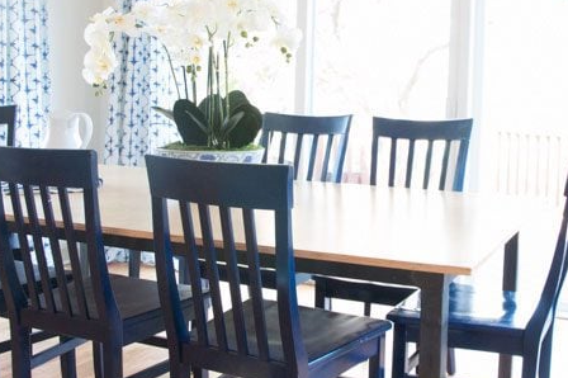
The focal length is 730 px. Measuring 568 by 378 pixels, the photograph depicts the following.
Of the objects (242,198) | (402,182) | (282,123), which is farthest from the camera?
(402,182)

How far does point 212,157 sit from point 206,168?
0.67 m

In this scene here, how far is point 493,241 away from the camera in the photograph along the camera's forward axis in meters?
1.81

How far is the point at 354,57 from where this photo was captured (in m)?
4.26

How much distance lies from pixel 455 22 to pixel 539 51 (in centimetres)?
47

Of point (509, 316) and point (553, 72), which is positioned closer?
point (509, 316)

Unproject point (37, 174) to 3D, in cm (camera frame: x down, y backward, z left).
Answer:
(-4, -190, 63)

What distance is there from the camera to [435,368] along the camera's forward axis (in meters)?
1.67

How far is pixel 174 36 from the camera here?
7.15 feet

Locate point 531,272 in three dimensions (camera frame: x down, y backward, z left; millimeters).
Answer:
(458, -3963, -1368)

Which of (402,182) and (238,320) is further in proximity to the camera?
(402,182)

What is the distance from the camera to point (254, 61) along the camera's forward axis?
245 cm

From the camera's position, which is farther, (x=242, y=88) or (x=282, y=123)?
(x=282, y=123)

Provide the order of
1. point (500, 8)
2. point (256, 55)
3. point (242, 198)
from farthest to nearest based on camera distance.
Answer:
point (500, 8) > point (256, 55) > point (242, 198)

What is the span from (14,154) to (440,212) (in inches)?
48.1

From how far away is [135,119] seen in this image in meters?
4.71

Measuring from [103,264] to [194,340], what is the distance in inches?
12.1

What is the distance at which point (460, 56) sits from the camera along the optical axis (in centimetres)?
385

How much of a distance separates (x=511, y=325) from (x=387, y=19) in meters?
2.53

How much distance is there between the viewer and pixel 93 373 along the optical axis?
299cm

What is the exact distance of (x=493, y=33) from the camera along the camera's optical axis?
3.83 m

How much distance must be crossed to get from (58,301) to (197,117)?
0.70 meters

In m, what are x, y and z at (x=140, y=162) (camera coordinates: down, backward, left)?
(-0.17, -4.71, 0.92)
